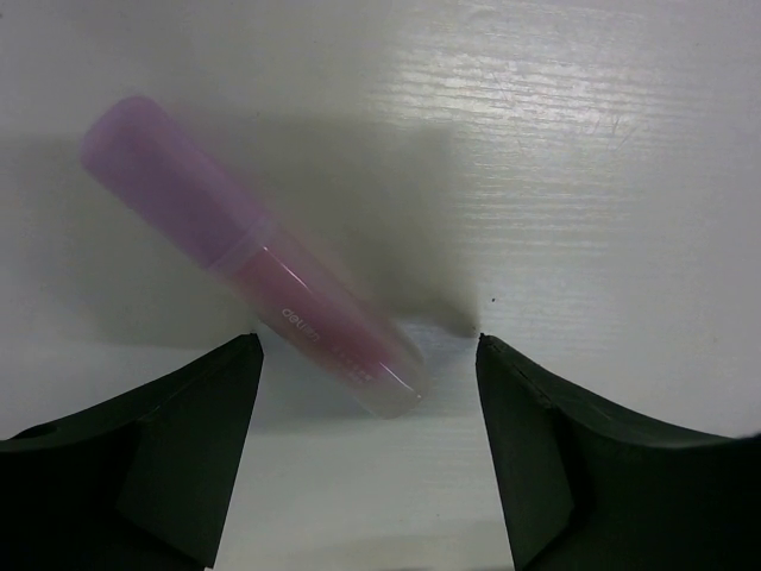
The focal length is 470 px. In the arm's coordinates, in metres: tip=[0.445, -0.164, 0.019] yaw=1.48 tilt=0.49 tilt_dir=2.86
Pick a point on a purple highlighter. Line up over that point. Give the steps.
Purple highlighter: at (138, 154)
Where the gripper would land: (363, 343)
Error right in the image ≈ -0.054 m
Error up in the image ≈ 0.061 m
Image right, in the arm's axes = (cos(yaw), sin(yaw)) = (cos(1.48), sin(1.48)) = (0.091, 0.996)
Image up, in the arm's axes = (-sin(yaw), cos(yaw)) = (-0.996, 0.091)
Move = error right × image right + error up × image up = -0.054 × (0.091, 0.996) + 0.061 × (-0.996, 0.091) = (-0.066, -0.048) m
Target = tip + move = (0.445, -0.164) + (-0.066, -0.048) = (0.379, -0.212) m
Length of the move = √((-0.066)² + (-0.048)²) = 0.082 m
Lined up before the move (within 0.02 m)? 0.082 ≥ 0.02, so no
